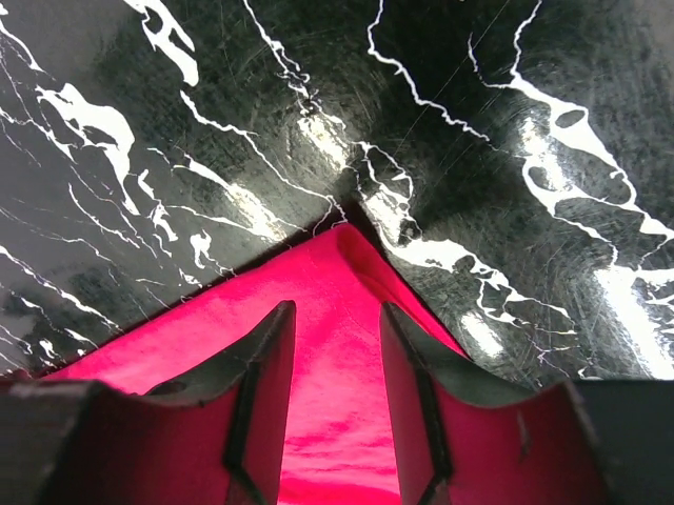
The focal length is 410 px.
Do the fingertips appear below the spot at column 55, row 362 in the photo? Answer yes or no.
no
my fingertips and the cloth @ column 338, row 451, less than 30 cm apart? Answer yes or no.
yes
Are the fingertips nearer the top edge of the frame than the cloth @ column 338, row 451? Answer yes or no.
yes
